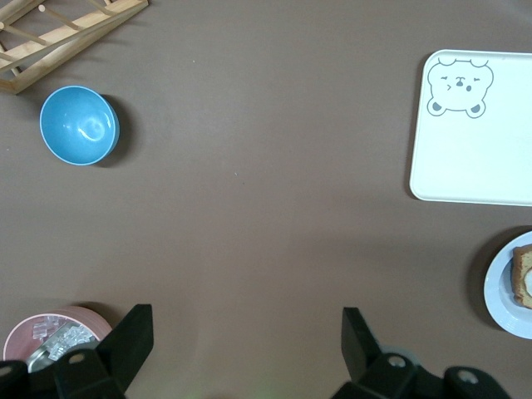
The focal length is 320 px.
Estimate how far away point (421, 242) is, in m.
0.619
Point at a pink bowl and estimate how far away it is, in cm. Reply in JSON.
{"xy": [21, 344], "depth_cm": 61.8}
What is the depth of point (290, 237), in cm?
62.6
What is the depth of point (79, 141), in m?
0.590
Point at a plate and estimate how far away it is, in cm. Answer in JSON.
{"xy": [512, 316], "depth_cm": 61.1}
